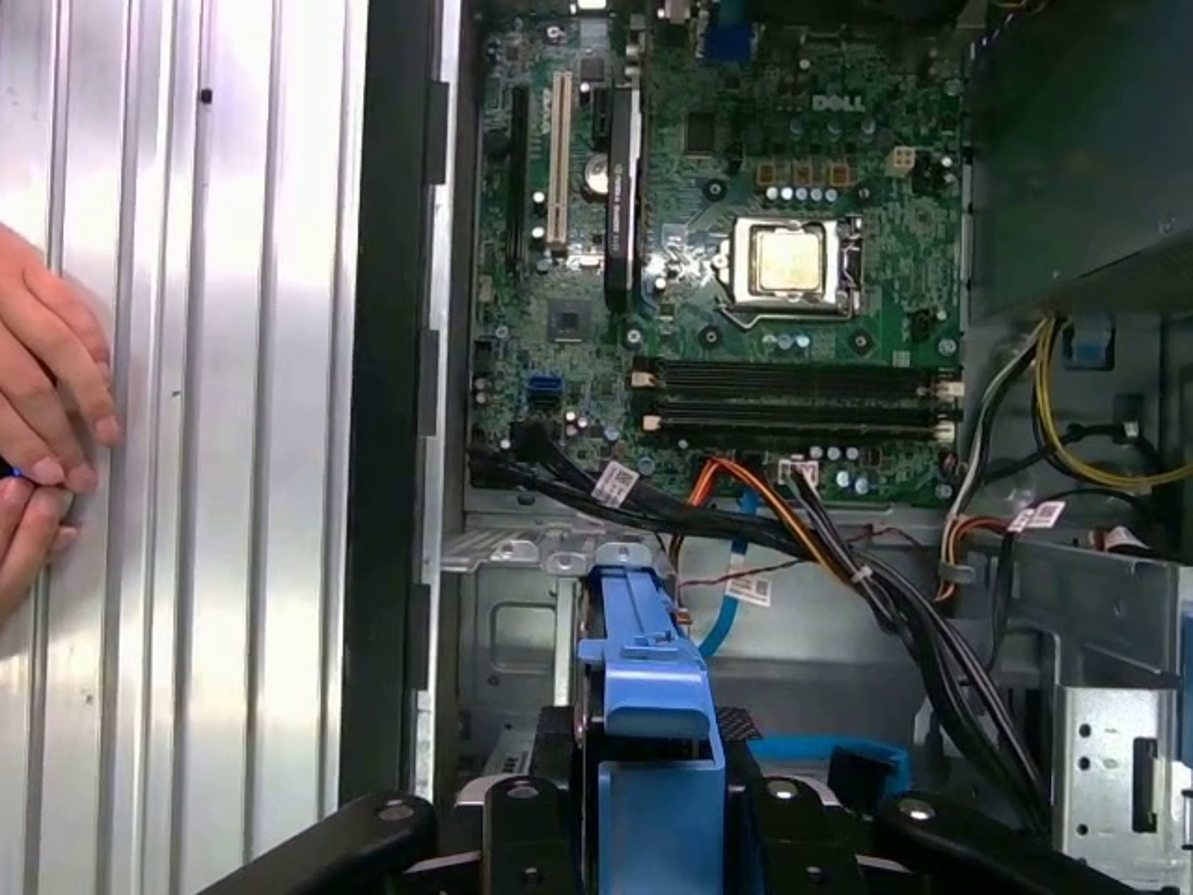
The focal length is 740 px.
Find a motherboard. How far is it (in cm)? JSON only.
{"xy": [718, 219], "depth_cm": 37.5}
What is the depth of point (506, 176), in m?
0.376
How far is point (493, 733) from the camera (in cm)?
38.6
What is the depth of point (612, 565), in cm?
22.9
